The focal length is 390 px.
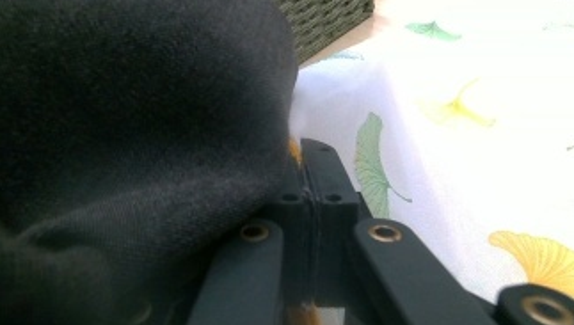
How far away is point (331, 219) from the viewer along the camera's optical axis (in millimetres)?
80

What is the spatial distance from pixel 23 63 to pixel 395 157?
242 millimetres

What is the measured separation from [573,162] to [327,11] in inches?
8.87

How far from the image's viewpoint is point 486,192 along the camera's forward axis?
0.781 feet

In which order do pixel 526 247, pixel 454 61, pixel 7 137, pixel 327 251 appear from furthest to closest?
pixel 454 61
pixel 526 247
pixel 327 251
pixel 7 137

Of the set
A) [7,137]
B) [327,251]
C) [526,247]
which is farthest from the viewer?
[526,247]

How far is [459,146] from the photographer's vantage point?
0.266 m

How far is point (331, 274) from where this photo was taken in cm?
8.2

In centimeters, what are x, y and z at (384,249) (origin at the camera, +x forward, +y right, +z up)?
(6.9, 1.7, -1.5)

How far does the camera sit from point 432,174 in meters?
0.255

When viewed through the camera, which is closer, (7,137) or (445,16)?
(7,137)

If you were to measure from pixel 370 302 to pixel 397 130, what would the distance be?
226 mm

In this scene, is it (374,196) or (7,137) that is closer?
(7,137)

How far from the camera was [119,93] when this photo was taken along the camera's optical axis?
0.065 metres

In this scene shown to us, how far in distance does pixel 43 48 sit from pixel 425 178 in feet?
0.771

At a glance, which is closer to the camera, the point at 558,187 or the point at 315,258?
the point at 315,258

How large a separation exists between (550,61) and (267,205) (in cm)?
31.1

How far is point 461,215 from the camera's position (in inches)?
9.09

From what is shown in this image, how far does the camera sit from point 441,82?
12.20 inches

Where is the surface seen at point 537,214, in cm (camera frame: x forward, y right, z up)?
(22.3, 13.8, -2.8)

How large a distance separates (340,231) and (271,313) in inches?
1.25

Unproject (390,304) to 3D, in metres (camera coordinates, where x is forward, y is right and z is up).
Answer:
(0.058, 0.015, -0.021)

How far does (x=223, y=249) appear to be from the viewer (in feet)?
0.219
